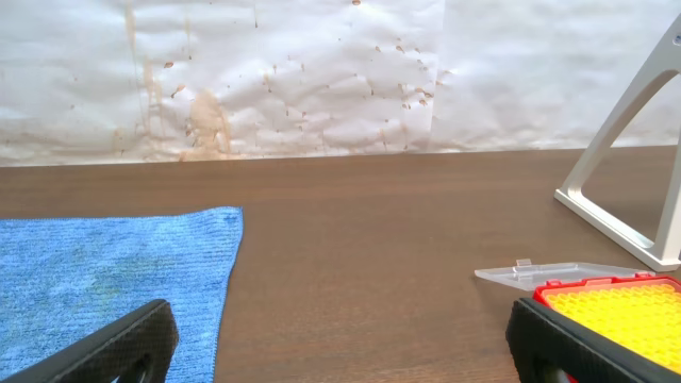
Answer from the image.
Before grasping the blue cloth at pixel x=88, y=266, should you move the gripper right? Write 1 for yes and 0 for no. 0
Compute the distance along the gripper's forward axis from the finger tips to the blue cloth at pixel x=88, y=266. 19.4 centimetres
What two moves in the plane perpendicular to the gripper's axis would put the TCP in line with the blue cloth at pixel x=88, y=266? left by 26.6 centimetres, down by 15.1 centimetres
